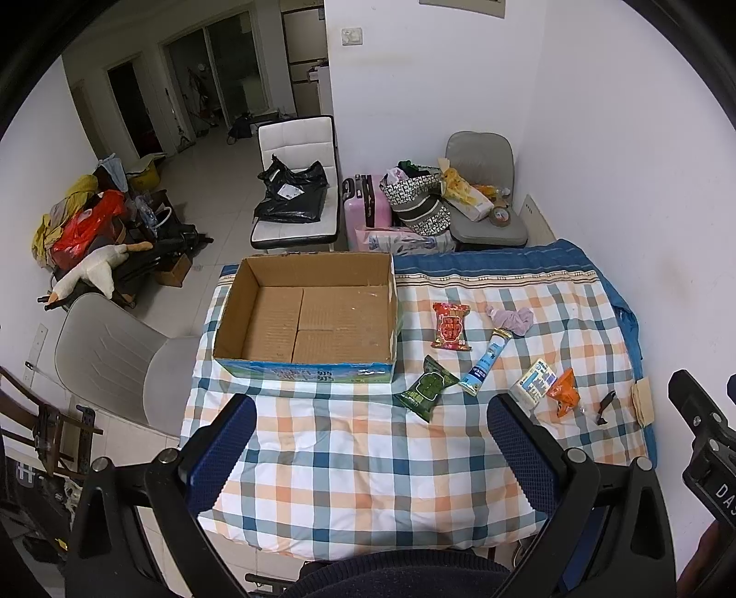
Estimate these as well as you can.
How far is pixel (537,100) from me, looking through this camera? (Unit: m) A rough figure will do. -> 0.9 metres
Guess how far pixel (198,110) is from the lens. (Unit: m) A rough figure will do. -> 3.3 metres
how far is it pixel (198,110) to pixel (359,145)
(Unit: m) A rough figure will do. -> 4.4 metres
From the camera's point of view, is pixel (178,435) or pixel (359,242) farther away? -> pixel (359,242)
